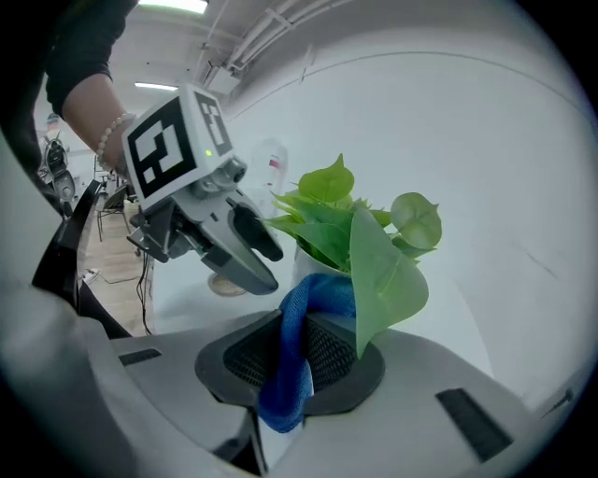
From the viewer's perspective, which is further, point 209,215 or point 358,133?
point 358,133

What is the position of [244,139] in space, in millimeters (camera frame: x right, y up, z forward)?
(-817, 1547, 1849)

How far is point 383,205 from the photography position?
711 mm

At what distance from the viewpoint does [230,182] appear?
125 millimetres

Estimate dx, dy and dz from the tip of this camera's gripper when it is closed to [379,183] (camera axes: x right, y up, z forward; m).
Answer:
(0.476, 0.372, 0.601)

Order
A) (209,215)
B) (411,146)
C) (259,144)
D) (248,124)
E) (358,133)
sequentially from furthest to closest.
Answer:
(248,124), (259,144), (358,133), (411,146), (209,215)

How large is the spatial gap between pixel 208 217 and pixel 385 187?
0.858m

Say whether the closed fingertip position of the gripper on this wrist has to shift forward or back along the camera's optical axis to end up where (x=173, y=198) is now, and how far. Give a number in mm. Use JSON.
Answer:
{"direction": "back", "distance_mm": 29}

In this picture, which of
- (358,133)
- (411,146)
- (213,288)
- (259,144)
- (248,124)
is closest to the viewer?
(213,288)

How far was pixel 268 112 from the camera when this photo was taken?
1375 mm

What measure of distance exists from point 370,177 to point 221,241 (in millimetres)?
882

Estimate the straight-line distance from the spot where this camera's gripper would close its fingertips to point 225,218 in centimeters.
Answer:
9.2

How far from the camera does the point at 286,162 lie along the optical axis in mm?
1236

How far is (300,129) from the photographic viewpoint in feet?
3.499

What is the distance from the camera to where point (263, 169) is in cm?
116.5

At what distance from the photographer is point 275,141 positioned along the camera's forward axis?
1.148 meters

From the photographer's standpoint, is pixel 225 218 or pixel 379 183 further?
pixel 379 183

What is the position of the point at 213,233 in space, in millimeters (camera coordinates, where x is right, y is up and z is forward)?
(-64, 4, 100)

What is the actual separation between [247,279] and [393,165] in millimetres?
887

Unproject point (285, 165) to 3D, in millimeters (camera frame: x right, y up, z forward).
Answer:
(-112, 700, 1250)

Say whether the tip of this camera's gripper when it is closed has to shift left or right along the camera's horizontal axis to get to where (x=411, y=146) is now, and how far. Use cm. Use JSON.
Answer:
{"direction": "right", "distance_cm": 61.0}

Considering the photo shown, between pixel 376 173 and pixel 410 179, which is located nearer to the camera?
pixel 410 179

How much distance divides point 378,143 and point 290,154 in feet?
2.566

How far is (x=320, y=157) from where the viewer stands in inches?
38.23

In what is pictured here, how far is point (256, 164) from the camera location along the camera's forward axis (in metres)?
1.162

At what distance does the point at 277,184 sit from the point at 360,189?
0.794m

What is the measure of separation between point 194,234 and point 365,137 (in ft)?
3.313
